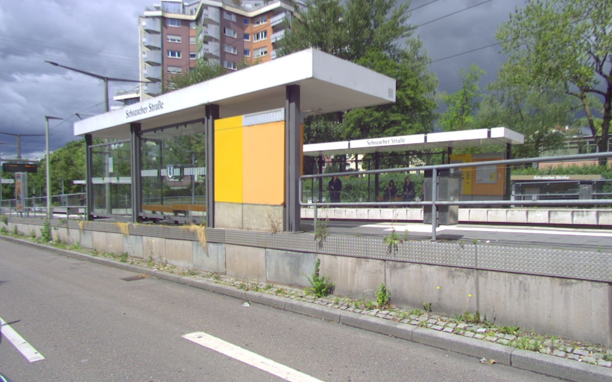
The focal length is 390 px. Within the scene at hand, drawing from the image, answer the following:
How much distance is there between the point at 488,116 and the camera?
35.9 meters

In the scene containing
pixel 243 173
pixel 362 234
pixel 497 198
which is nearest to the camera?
pixel 497 198

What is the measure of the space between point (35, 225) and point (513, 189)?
19.5 m

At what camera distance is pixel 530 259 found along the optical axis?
3781 mm

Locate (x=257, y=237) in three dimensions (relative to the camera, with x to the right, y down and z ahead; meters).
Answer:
(-0.82, 0.78, 6.71)

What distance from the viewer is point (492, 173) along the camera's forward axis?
14.3 metres

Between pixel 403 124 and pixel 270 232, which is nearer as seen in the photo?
pixel 270 232

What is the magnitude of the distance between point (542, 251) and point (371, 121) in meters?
33.3

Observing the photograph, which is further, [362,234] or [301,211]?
[301,211]

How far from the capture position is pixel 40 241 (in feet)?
53.6

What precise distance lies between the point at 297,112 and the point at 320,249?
2140mm

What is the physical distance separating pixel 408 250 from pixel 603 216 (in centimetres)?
884

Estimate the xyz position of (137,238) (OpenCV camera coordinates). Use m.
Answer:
(-4.27, 1.19, 10.20)

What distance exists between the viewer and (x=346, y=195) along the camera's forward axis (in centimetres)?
3107

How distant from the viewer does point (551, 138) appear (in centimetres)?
3347

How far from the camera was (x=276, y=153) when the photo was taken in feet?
21.4

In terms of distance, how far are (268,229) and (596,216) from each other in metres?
9.47

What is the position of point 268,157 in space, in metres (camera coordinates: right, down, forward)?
(-0.62, -0.55, 6.66)

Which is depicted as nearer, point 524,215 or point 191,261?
point 191,261

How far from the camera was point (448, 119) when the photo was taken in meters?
64.2

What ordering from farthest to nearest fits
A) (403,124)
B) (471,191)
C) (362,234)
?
(403,124), (471,191), (362,234)

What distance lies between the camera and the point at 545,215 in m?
11.3

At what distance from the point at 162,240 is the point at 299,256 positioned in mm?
4519
